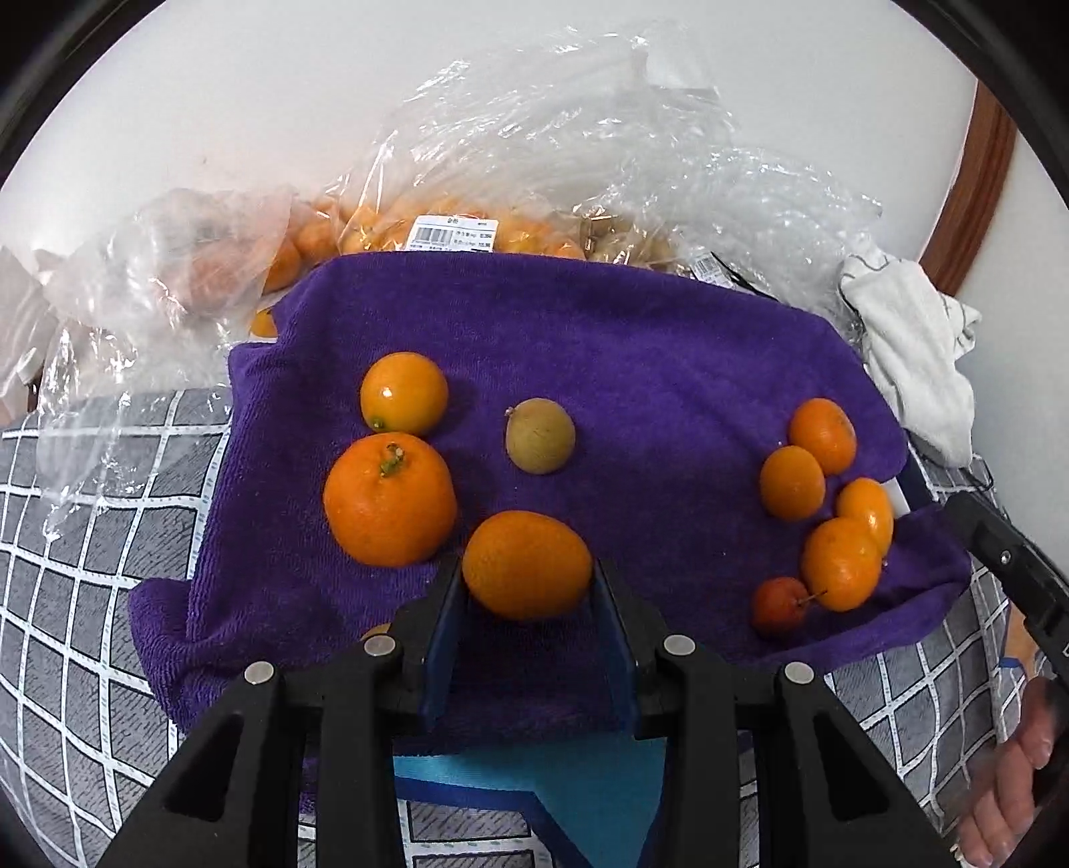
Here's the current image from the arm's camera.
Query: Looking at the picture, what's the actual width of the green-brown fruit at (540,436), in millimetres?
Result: 26 mm.
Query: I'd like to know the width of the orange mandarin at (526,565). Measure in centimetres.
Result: 3.5 cm.
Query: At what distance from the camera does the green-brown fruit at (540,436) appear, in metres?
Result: 0.144 m.
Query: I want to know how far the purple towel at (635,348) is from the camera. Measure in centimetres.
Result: 21.2 cm.
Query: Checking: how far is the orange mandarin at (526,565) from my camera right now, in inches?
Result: 4.0 in.
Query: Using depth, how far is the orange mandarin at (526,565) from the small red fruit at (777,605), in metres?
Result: 0.095 m.
